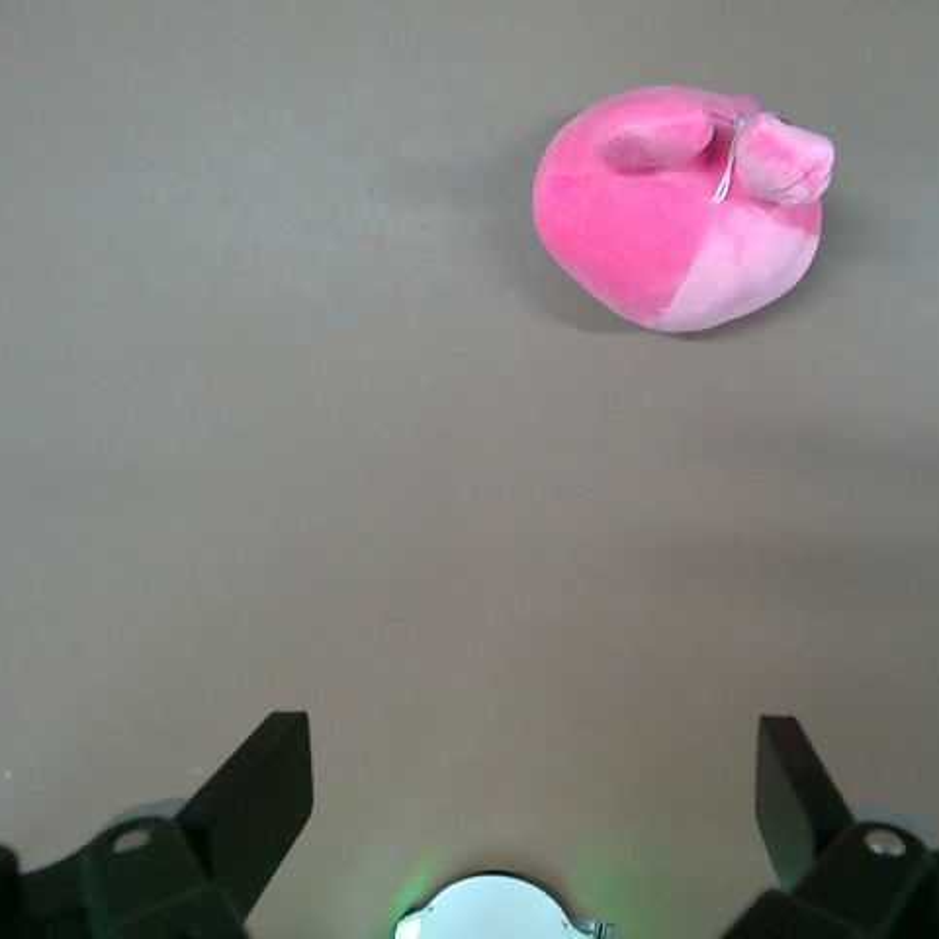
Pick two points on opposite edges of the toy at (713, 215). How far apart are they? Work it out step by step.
Actual size ≈ 17.6 cm
Opposite edges: (534, 185), (818, 233)
Size in pixels = √((818 - 534)² + (233 - 185)²) = 288 px
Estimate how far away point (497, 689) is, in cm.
63.5
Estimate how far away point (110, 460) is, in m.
0.606
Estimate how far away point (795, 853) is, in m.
0.124
